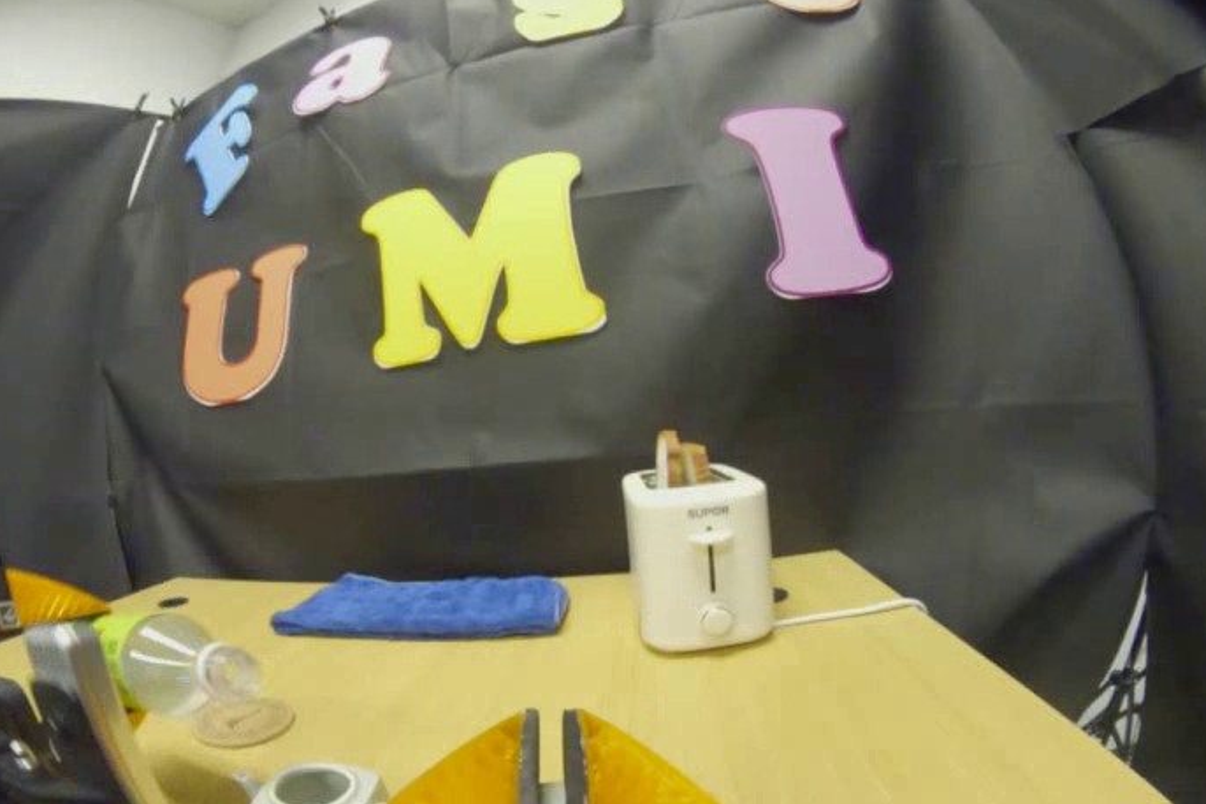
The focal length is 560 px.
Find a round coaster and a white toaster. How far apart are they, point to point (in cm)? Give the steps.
Round coaster: pixel (239, 723), depth ≈ 36.1 cm
White toaster: pixel (700, 548), depth ≈ 45.0 cm
Offset across the image ≈ 41.4 cm
Depth offset = 45.0 - 36.1 = 8.9 cm
Distance = √(offset across the image² + depth offset²) = √(41.4² + 8.9²) = 42.3 cm
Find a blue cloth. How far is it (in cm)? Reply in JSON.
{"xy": [473, 606], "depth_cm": 60.3}
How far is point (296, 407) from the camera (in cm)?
81.8
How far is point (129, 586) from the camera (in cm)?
97.5
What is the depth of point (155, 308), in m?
0.935
